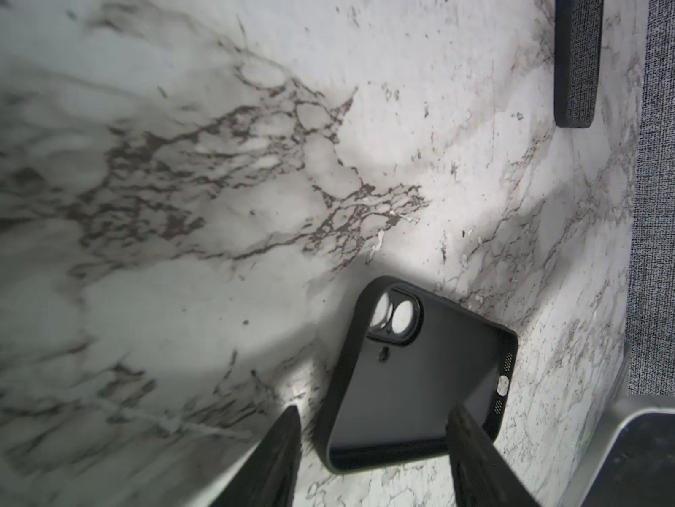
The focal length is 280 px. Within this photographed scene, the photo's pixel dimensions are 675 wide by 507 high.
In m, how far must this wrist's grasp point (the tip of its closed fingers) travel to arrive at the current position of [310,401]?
0.03

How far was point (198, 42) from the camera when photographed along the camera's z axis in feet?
0.27

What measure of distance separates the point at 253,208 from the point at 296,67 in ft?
0.15

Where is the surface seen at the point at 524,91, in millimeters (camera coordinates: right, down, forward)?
(129, -104, 183)

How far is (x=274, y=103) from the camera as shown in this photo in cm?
9.3

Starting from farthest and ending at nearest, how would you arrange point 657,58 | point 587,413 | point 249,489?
point 657,58
point 587,413
point 249,489

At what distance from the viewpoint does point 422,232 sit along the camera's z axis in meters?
0.14

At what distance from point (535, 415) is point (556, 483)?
0.471 feet

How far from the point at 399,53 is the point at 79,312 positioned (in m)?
0.13

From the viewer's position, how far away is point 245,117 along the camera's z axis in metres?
0.09

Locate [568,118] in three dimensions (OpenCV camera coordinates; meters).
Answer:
(0.191, -0.104, 0.214)

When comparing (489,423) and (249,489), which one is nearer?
(249,489)

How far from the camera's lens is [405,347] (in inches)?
5.18

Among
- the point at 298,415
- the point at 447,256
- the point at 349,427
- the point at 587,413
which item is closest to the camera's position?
the point at 298,415

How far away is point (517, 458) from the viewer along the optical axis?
224mm

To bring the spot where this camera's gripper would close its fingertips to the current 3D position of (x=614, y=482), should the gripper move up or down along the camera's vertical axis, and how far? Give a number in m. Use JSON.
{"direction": "down", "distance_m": 0.043}

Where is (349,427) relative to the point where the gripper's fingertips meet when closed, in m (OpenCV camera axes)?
(-0.006, 0.015, 0.025)

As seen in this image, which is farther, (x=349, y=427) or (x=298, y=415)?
(x=349, y=427)

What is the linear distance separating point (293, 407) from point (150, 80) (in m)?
0.09

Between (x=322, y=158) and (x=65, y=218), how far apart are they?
0.07 meters

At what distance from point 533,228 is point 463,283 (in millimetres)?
101

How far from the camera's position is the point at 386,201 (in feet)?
0.40

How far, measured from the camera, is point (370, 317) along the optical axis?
0.11 meters

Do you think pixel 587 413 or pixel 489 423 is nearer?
pixel 489 423

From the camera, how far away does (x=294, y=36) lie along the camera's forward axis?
0.311ft

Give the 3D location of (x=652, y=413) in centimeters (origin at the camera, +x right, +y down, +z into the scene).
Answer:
(13.0, 6.2, 9.9)

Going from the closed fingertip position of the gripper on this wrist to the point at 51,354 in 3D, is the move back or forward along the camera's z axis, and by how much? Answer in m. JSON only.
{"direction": "back", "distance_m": 0.021}
